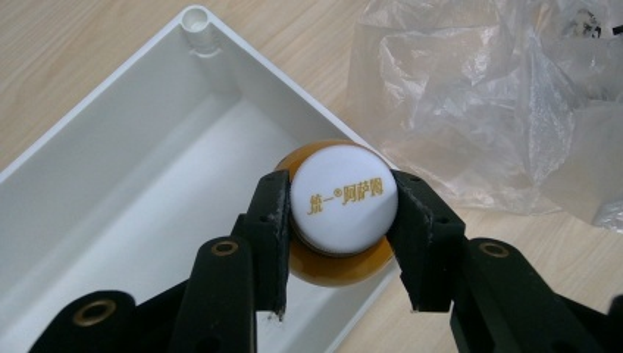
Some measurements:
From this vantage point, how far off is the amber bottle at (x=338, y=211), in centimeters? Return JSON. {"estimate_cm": 9.1}
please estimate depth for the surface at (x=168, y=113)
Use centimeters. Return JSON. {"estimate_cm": 24.2}
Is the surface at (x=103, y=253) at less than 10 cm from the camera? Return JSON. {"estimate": false}
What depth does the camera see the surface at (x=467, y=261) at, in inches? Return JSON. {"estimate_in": 2.7}
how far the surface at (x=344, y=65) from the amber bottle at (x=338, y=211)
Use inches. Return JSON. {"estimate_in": 8.5}
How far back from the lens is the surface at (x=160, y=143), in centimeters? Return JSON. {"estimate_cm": 25.7}
